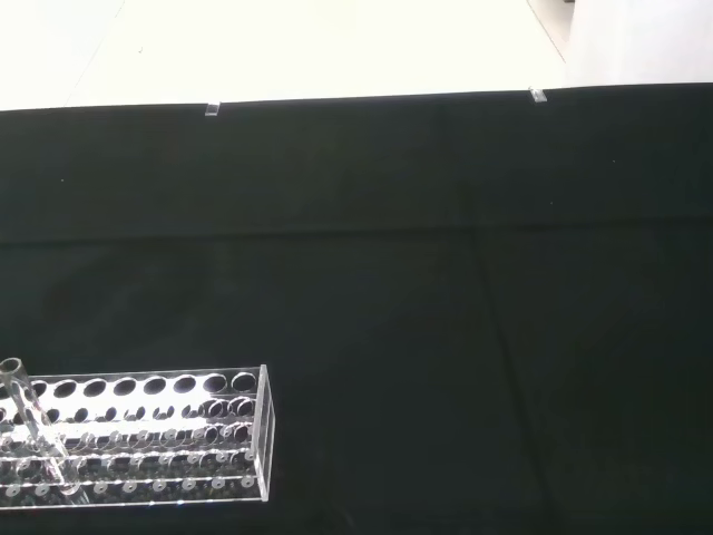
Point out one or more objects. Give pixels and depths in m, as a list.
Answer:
- tube (33, 425): 0.501 m

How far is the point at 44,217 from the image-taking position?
33.25 inches

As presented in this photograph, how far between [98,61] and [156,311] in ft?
6.358

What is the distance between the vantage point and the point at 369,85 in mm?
2234

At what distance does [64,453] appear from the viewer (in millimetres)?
527

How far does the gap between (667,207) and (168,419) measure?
0.640 meters

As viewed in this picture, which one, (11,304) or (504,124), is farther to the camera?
(504,124)

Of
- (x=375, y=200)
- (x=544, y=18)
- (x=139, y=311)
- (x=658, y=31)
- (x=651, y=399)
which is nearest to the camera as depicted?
(x=651, y=399)

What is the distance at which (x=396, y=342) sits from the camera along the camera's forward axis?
2.229ft

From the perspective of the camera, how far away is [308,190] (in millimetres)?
884

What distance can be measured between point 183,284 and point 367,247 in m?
0.212

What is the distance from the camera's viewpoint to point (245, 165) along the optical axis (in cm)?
93.3

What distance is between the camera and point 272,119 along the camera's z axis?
1.030 m

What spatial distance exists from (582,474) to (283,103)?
28.71 inches

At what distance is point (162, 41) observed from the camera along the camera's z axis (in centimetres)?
249.2

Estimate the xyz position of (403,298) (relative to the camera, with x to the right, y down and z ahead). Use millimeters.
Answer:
(47, 32, 728)

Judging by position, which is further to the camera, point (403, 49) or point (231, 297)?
point (403, 49)

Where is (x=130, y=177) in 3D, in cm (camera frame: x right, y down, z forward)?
(-30.5, -12.1, 91.2)
